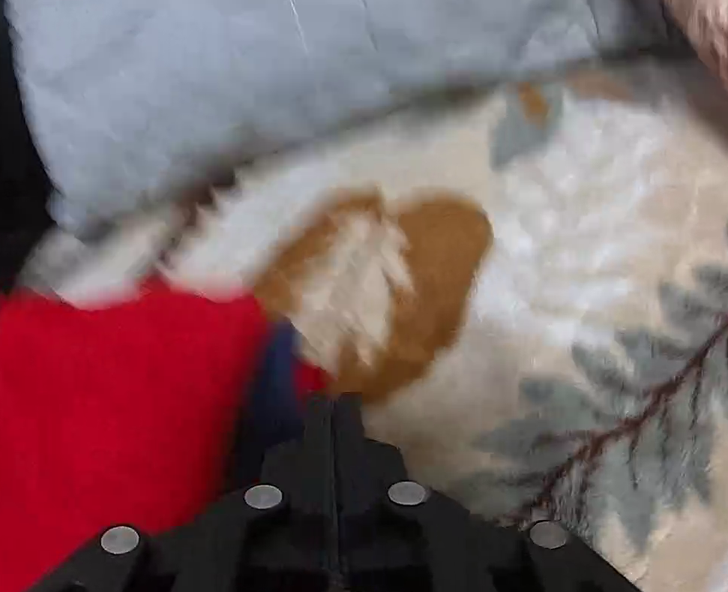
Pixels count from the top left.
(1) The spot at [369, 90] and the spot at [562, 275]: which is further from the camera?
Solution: spot at [369, 90]
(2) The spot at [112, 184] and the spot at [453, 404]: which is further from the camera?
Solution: spot at [112, 184]
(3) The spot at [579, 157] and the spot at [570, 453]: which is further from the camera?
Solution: spot at [579, 157]
